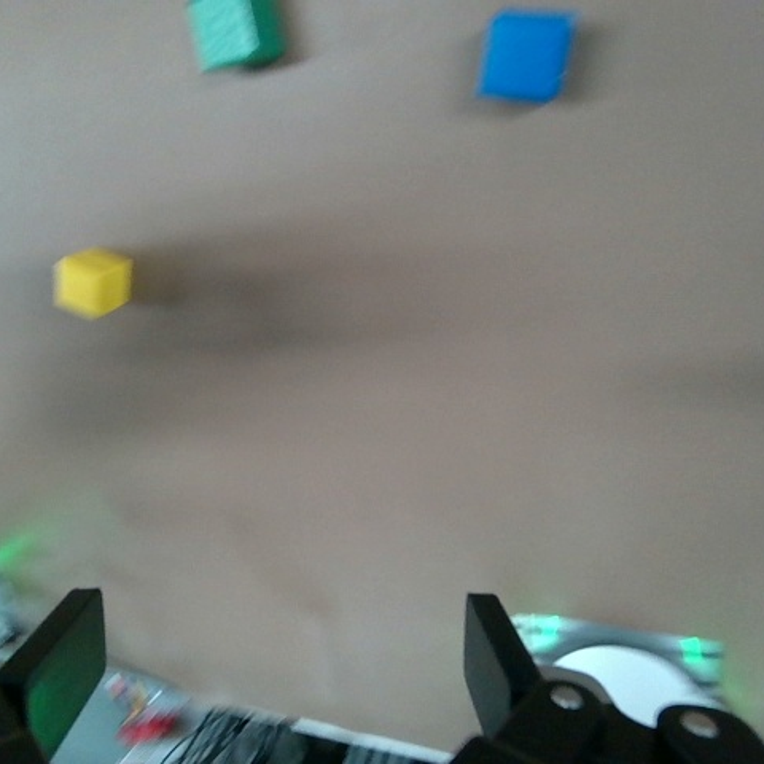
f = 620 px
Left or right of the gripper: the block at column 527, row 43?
right
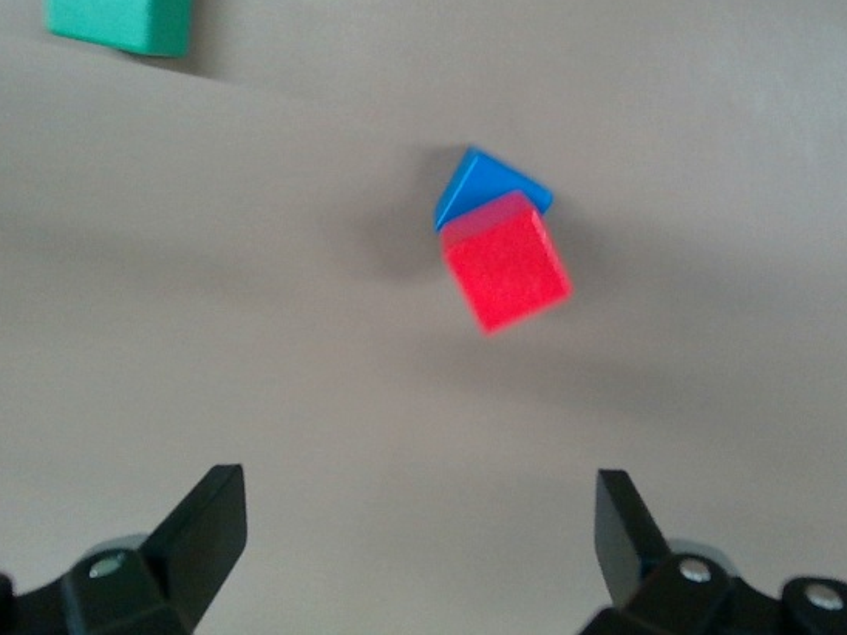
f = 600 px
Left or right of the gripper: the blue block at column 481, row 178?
right
